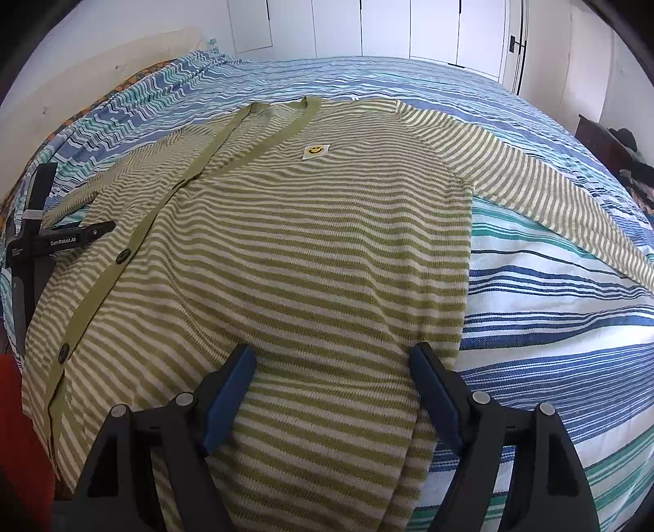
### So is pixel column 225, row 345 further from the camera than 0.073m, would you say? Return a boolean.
True

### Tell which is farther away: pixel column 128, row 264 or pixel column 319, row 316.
Pixel column 128, row 264.

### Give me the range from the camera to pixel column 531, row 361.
About 0.084m.

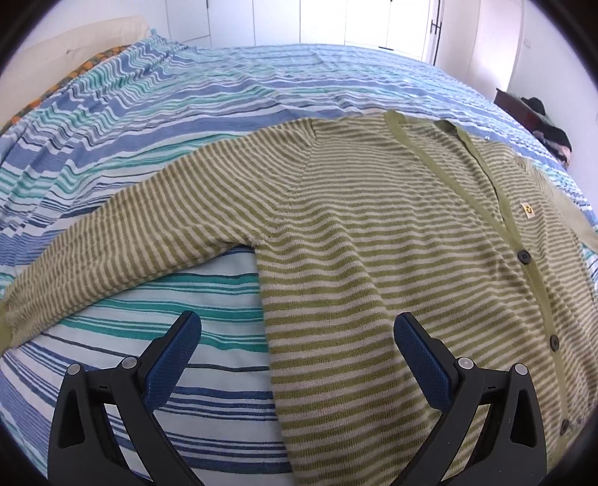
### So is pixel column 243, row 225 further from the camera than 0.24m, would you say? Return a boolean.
False

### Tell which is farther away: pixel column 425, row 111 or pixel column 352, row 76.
Pixel column 352, row 76.

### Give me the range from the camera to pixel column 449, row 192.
About 0.189m.

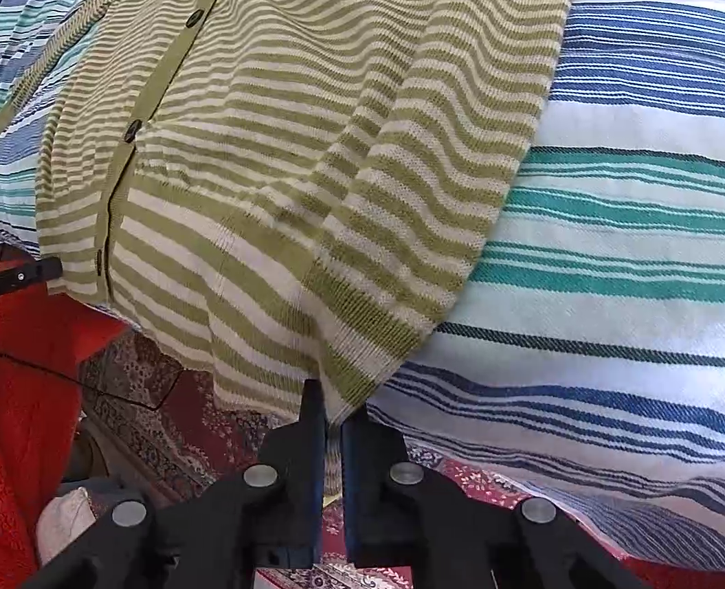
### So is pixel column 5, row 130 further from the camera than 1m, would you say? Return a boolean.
False

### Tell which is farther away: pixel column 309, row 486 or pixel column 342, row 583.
Pixel column 342, row 583.

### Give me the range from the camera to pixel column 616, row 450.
About 0.093m.

